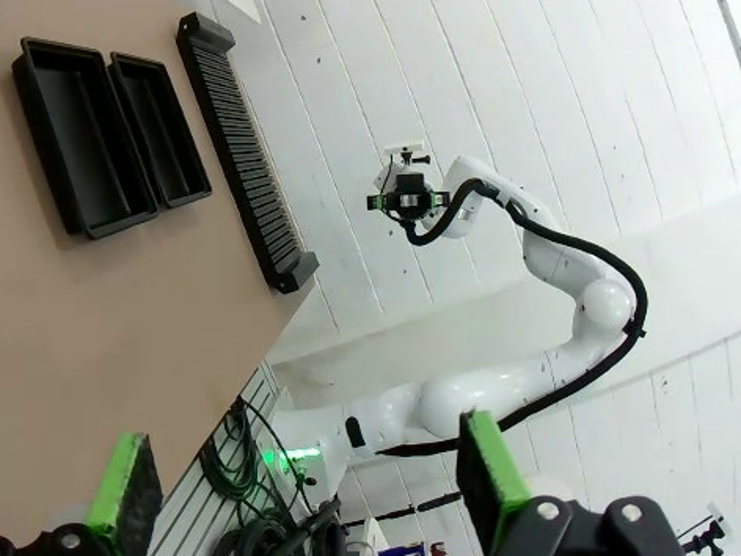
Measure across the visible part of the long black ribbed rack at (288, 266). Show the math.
Actual size ≈ 47.1 cm
Edge pixels: (193, 13), (297, 288)
Size in the image = √((297 − 193)² + (288 − 13)²) = 294 px
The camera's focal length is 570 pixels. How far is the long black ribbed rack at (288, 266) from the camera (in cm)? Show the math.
Distance = focal length × actual size ÷ size in the image = 570 × 47.1 ÷ 294 = 91.3 cm
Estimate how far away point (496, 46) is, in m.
1.898
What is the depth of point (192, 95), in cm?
83.7
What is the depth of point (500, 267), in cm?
201.7
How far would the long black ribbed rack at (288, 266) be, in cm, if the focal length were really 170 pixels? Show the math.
Distance = focal length × actual size ÷ size in the image = 170 × 47.1 ÷ 294 = 27.2 cm
